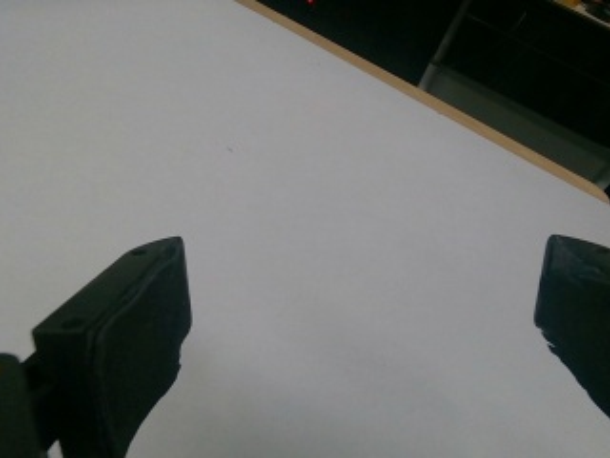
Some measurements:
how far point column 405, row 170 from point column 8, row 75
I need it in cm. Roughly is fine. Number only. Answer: 25
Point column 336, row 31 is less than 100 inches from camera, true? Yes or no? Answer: Yes
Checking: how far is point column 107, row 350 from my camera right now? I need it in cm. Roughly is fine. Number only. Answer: 6
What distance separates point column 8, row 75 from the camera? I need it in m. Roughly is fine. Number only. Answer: 0.24
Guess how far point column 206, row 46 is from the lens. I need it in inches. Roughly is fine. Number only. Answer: 14
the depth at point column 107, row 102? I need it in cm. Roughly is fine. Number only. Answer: 25
